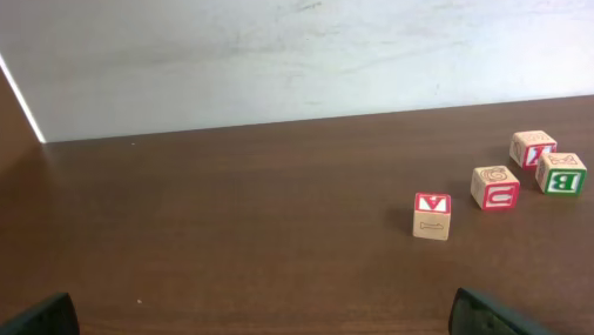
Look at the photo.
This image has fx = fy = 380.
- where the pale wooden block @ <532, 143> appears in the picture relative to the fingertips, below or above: above
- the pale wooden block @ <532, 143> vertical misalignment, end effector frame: down by 0.075 metres
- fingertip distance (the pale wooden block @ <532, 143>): 0.429 metres
